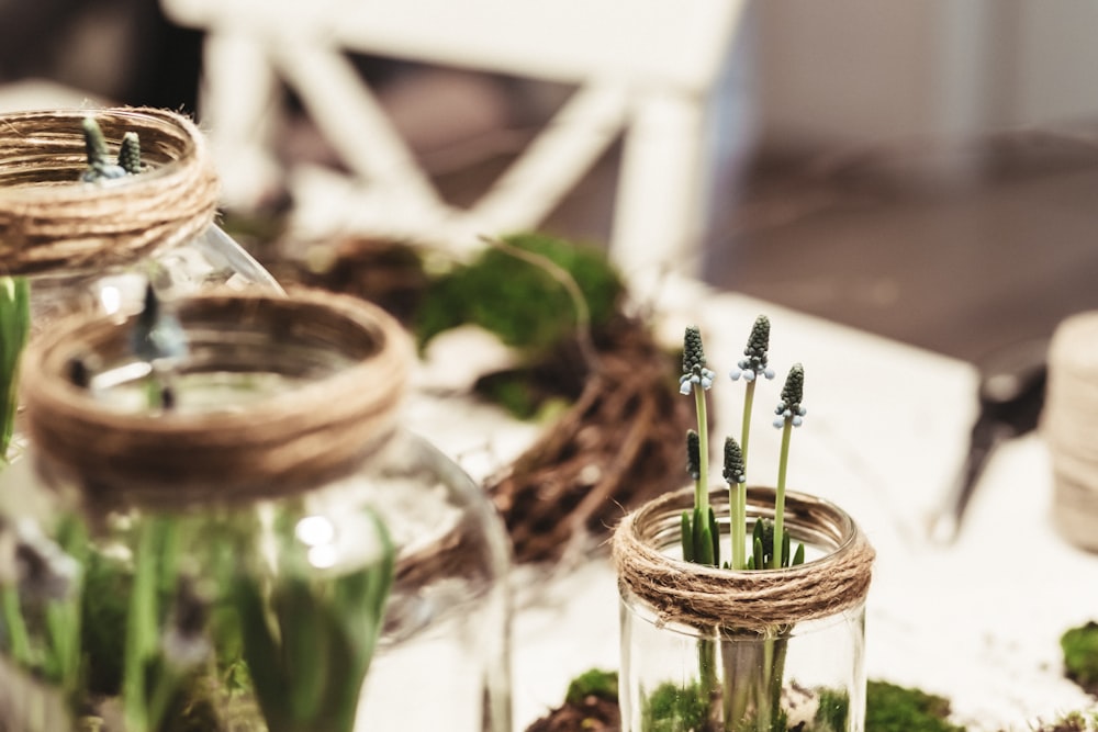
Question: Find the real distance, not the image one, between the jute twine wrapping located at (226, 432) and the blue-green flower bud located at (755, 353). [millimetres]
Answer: 167 mm

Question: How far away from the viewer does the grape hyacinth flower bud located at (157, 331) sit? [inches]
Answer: 20.5 in

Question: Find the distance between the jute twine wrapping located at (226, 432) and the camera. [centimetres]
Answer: 48.6 cm

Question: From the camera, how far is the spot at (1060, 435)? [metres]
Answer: 0.828 m

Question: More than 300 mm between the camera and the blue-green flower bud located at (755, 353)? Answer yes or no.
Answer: Yes

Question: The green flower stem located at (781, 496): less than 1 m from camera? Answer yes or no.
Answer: Yes

